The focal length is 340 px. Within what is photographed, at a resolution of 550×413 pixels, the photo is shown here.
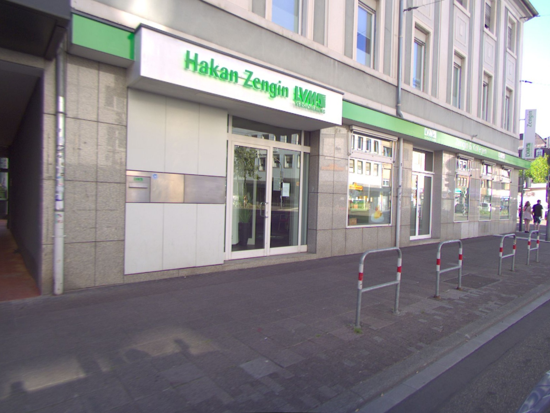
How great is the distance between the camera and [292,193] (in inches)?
371

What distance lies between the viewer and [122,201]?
539 cm

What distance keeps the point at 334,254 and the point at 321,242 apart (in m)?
0.50

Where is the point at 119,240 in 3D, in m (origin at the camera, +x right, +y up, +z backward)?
(-2.42, -0.52, -5.41)

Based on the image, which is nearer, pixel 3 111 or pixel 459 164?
pixel 3 111

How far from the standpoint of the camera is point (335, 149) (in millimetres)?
8468

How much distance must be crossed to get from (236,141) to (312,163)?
2148mm

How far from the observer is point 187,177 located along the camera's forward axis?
604cm

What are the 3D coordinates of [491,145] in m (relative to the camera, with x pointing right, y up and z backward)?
(8.88, 2.41, -13.78)

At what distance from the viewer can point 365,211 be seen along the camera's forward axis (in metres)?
10.9

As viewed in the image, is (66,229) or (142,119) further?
(142,119)

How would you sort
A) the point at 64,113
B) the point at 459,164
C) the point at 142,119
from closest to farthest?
the point at 64,113 → the point at 142,119 → the point at 459,164

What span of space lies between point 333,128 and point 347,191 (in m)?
1.59

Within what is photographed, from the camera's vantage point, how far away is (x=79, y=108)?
16.4ft

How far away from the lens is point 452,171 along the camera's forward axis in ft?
41.4

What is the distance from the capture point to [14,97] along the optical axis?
6478 mm

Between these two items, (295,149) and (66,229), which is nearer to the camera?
(66,229)

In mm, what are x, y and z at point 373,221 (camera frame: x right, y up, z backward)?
(2976, -434, -10231)

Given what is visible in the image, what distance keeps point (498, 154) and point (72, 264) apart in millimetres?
15843

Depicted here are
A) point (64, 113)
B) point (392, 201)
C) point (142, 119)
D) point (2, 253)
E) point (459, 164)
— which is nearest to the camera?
point (64, 113)

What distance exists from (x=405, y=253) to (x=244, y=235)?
433cm

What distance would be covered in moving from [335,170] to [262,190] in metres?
8.66

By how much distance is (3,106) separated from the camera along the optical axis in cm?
714
